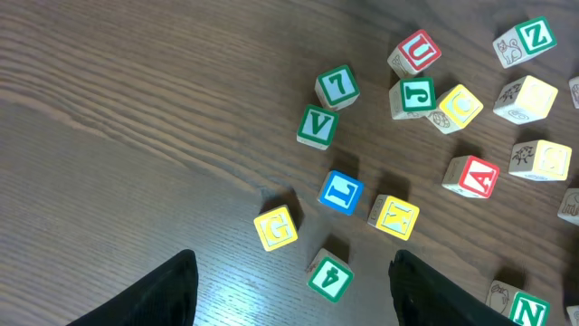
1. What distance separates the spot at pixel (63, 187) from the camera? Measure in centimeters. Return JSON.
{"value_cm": 28.4}
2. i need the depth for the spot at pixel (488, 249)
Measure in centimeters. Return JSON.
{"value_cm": 27.6}
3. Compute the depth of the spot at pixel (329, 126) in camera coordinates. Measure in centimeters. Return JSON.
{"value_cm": 25.6}
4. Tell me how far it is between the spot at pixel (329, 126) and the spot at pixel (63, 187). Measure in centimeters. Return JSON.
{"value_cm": 26.3}
